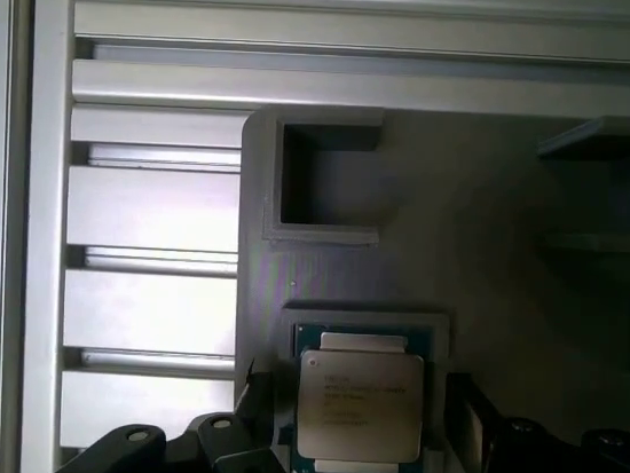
the chip @ 361,409 depth (from camera) (centimetres): 15.0
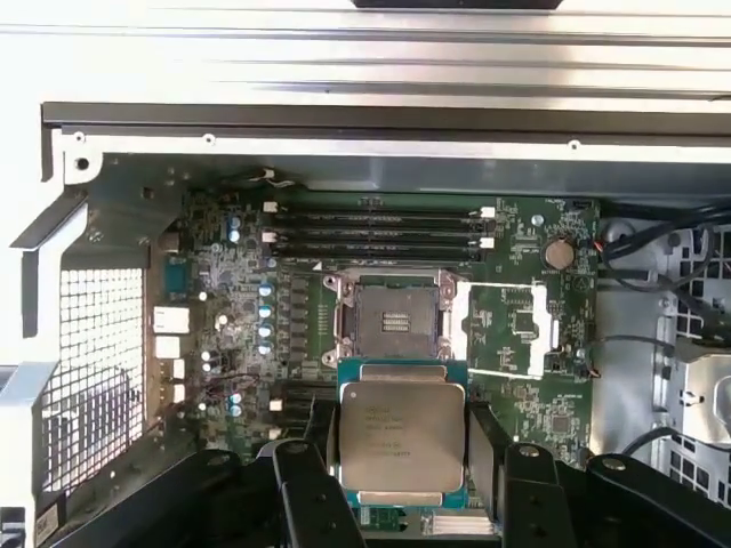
the green motherboard @ 520,389 depth (from camera) (centimetres): 32.3
